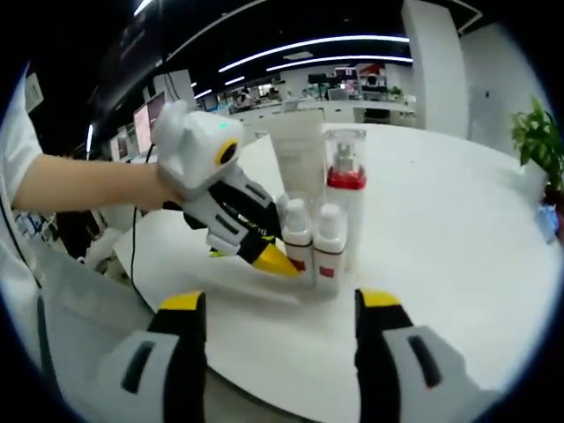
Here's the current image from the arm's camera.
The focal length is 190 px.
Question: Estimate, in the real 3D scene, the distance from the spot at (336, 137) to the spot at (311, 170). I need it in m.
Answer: ~0.042 metres

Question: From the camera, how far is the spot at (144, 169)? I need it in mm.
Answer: Depth: 158 millimetres.

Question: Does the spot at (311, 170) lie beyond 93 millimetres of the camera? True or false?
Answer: true

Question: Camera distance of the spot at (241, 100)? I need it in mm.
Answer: 4472 millimetres, roughly.

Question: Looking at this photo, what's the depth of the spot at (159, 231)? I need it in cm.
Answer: About 38.4 centimetres.

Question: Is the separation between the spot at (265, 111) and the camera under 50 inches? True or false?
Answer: false

